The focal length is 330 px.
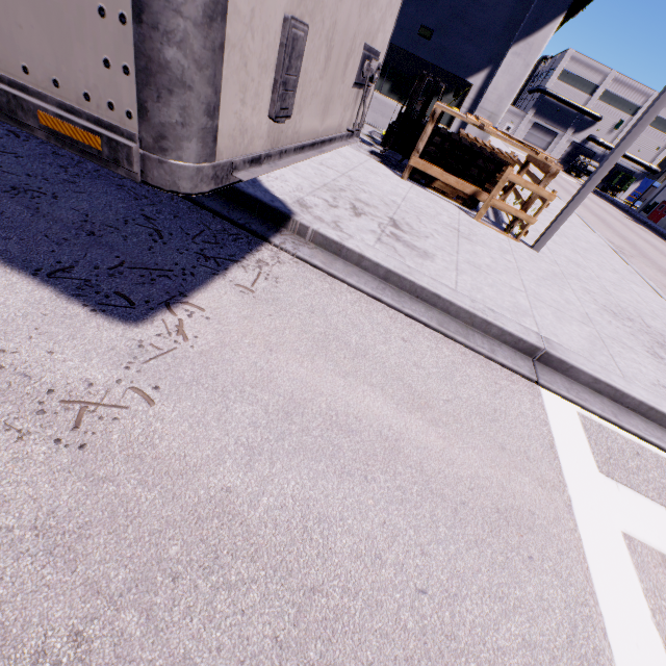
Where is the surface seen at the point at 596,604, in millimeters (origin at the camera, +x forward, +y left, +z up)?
(2244, -1778, -1827)

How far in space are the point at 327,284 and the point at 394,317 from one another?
88 centimetres

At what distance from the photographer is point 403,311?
401cm

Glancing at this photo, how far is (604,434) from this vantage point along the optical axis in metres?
3.75

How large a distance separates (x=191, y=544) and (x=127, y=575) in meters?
0.28

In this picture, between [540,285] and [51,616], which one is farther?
[540,285]

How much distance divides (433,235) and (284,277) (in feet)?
10.7

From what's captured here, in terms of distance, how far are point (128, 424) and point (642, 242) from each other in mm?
28364

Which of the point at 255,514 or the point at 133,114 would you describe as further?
the point at 255,514

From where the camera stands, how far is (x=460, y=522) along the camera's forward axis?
90.9 inches

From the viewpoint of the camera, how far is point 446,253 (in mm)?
5371

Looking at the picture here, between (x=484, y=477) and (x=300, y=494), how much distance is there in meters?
1.56

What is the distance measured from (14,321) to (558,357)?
528cm

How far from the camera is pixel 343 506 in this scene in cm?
210

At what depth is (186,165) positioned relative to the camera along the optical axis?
1.18 m

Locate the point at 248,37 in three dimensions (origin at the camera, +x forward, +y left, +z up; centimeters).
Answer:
(114, 29, 101)

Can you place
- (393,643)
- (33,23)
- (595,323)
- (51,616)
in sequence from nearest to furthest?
(33,23) → (51,616) → (393,643) → (595,323)

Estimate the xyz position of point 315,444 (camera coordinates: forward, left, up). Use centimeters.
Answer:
(233, 12, -78)

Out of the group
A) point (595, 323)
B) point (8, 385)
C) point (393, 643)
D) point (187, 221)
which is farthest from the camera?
point (595, 323)

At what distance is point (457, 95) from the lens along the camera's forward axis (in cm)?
798

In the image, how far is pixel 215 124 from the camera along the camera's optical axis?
1.18 metres

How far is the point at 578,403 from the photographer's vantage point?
395 centimetres

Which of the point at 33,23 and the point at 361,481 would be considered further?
the point at 361,481
